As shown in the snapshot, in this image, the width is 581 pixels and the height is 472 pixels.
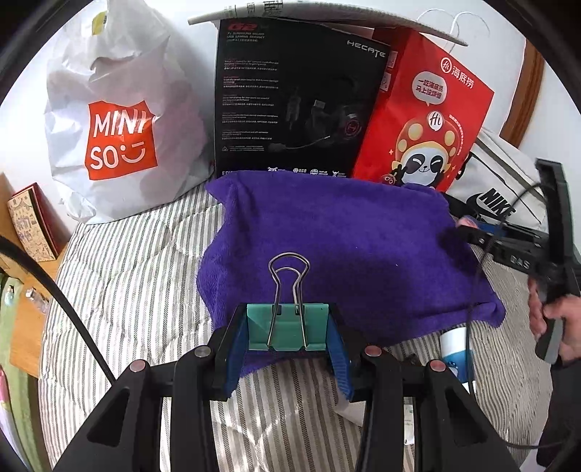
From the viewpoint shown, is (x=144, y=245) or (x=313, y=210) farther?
(x=313, y=210)

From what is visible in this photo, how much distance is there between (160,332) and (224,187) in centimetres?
17.0

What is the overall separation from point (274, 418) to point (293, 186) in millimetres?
253

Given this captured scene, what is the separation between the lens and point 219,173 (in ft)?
0.95

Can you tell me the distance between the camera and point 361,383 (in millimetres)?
64

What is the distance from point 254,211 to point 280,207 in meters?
0.04

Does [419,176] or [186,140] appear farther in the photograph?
[419,176]

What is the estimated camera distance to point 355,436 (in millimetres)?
132

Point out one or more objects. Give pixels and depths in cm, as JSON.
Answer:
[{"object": "white Miniso bag", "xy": [120, 120], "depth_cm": 13.2}, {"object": "white tube", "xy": [453, 344], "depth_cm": 16.4}, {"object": "teal binder clip", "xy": [286, 328], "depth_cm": 10.8}, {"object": "black headset box", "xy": [290, 101], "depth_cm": 22.6}, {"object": "striped bed cover", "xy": [138, 275], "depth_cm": 19.7}, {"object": "purple towel", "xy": [337, 239], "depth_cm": 25.7}]

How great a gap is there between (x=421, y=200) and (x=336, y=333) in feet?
1.02

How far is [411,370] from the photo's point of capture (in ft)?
0.22

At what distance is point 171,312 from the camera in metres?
0.18

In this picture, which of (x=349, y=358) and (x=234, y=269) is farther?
(x=234, y=269)

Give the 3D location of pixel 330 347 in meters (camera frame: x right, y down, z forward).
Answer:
(0.021, 0.046, 0.099)

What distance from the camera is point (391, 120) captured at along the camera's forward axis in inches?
9.63

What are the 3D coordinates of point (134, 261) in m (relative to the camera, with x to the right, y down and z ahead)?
(-0.171, 0.010, 0.208)

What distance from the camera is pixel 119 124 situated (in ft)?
0.44

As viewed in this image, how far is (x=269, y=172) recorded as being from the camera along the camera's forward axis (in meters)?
0.27
